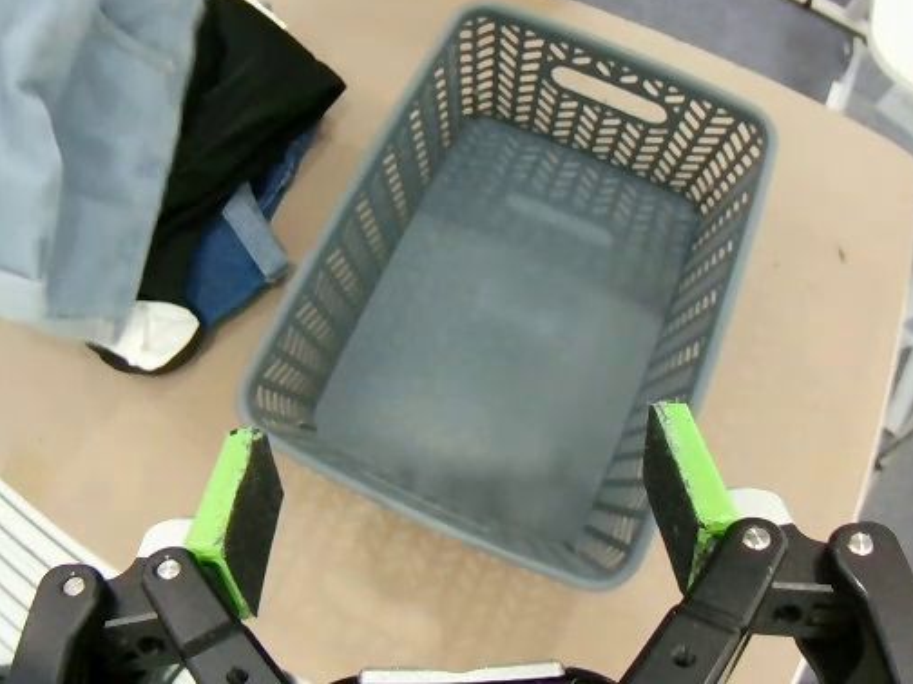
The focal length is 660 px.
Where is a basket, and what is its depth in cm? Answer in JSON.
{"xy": [520, 275], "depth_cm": 47.2}
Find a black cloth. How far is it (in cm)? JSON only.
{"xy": [259, 91], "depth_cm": 42.4}
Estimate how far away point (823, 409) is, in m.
0.449
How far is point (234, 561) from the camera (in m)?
0.094
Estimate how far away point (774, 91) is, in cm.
54.3
